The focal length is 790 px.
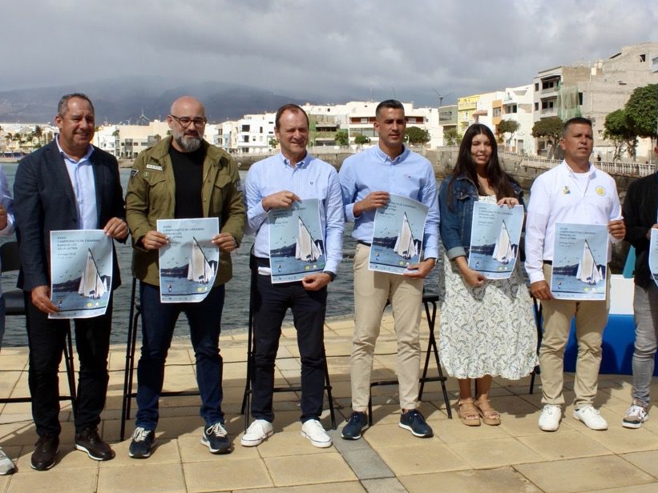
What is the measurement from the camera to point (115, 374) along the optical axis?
6.42 m

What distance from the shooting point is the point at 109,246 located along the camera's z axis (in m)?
4.32

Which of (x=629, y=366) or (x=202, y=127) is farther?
(x=629, y=366)

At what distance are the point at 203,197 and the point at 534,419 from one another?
2.63 metres

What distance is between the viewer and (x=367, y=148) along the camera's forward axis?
16.0 feet

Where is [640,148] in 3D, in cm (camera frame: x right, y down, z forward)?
(3031, -954, 7609)

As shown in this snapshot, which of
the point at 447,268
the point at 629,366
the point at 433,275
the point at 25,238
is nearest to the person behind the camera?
the point at 25,238

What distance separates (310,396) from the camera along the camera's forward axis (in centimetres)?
482

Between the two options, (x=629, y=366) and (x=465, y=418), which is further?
(x=629, y=366)

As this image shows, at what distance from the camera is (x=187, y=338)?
8016mm

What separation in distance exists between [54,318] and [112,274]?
375 millimetres

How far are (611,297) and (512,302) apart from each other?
2.03m

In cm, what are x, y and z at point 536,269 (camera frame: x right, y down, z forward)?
(131, 14, 496)

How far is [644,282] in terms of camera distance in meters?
5.03

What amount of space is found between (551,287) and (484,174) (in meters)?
0.83

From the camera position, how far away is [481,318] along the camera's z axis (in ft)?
16.3

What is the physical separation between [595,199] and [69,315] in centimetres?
317

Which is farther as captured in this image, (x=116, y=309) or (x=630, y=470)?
(x=116, y=309)

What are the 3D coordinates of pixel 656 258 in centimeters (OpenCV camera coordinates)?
(203, 8, 484)

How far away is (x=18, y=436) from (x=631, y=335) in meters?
4.55

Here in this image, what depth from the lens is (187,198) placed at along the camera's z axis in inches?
175

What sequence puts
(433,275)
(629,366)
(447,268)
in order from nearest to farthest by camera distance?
(447,268) → (629,366) → (433,275)

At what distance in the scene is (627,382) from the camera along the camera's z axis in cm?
611
